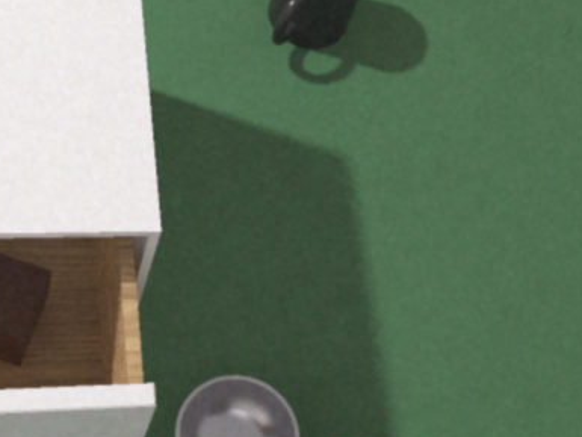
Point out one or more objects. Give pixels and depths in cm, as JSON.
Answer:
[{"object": "bowl", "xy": [238, 436], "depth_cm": 95.0}]

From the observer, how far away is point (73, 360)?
796mm

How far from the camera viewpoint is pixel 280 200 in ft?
3.454

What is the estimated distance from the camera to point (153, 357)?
3.174 feet

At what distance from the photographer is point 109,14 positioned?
0.752 meters

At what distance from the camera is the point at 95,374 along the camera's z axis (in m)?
0.795

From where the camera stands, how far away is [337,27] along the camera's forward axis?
3.645ft

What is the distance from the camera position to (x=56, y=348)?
797mm

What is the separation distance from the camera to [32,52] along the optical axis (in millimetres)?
729

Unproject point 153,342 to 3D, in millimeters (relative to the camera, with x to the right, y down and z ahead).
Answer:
(-102, 92, 973)
